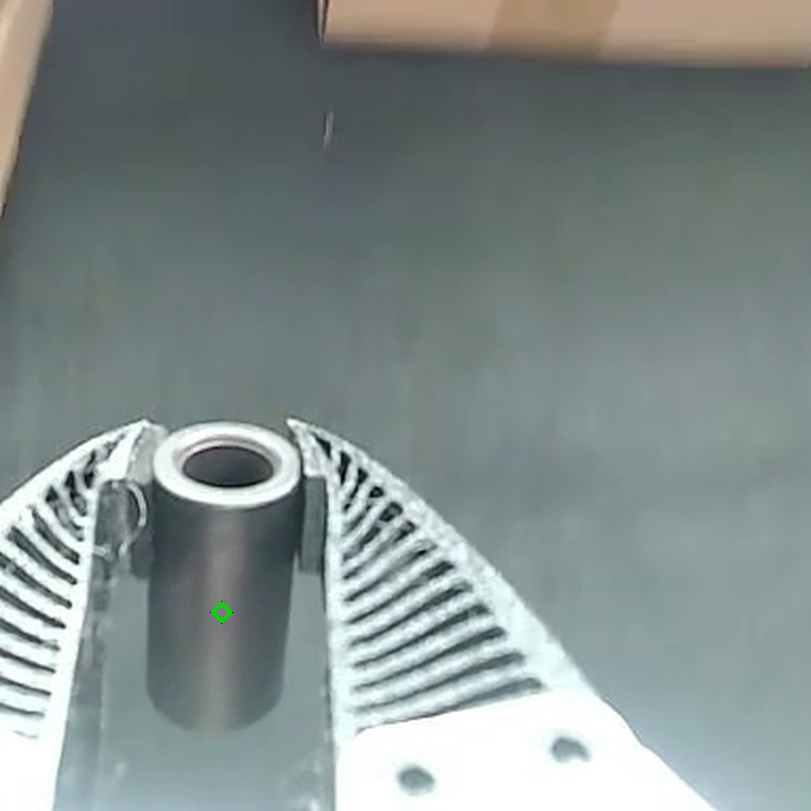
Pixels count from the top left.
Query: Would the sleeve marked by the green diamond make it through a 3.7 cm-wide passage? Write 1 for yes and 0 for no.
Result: 1
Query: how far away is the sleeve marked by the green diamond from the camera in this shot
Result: About 12.0 cm
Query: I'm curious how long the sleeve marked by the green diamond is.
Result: About 4.2 cm
